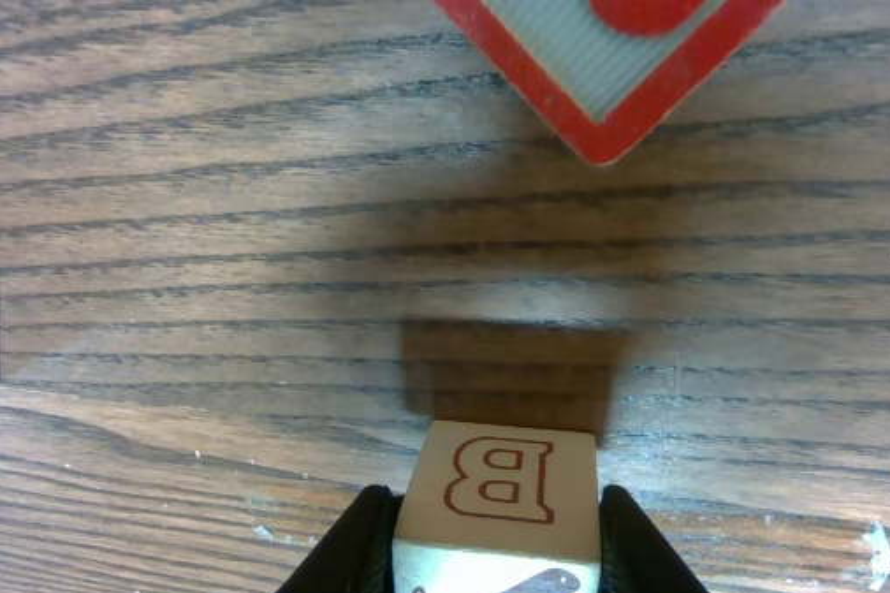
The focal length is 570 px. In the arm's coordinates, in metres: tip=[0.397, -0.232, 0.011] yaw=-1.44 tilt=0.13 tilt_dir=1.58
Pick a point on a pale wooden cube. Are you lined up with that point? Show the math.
Pale wooden cube: at (498, 539)
Going straight down, the gripper lands at: (472, 520)
Error right in the picture: about 0.005 m
Error up in the picture: about 0.009 m (measured in the arm's xy plane; from this camera angle, the point appears below the landing spot)
Picture right, in the arm's axes = (cos(yaw), sin(yaw)) = (cos(-1.44), sin(-1.44)) = (0.130, -0.991)
Picture up, in the arm's axes = (-sin(yaw), cos(yaw)) = (0.991, 0.130)
Move = error right * picture right + error up * picture up = 0.005 * (0.130, -0.991) + 0.009 * (0.991, 0.130) = (0.010, -0.004) m
Target = tip + move = (0.397, -0.232) + (0.010, -0.004) = (0.407, -0.236) m
Length of the move = sqrt(0.010^2 + (-0.004)^2) = 0.011 m
Lined up (within 0.02 m)? 0.011 < 0.02, so yes
